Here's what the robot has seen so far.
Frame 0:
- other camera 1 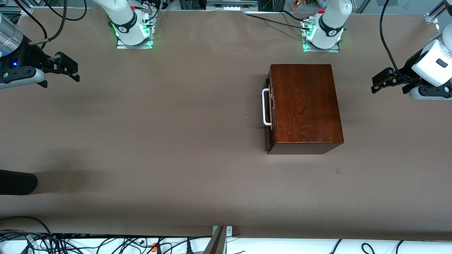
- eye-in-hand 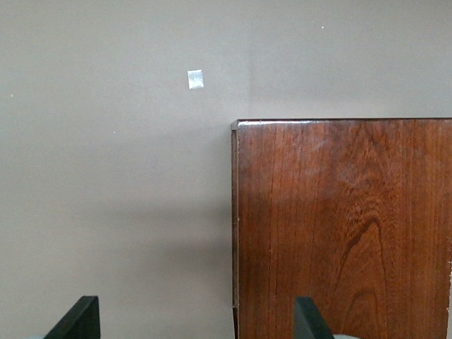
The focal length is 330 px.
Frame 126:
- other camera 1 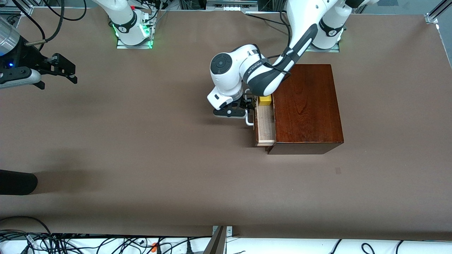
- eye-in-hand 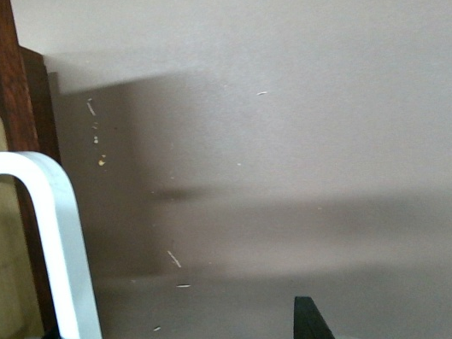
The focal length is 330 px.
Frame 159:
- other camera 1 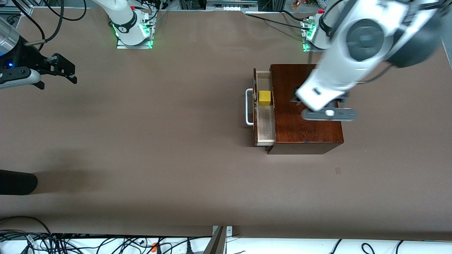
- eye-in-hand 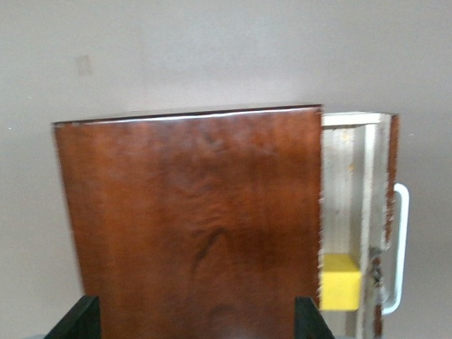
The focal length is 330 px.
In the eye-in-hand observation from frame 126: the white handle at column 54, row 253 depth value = 11.0 cm
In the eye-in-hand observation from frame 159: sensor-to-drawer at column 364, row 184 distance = 36.3 cm
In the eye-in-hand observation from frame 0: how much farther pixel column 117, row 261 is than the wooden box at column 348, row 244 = 20.6 cm
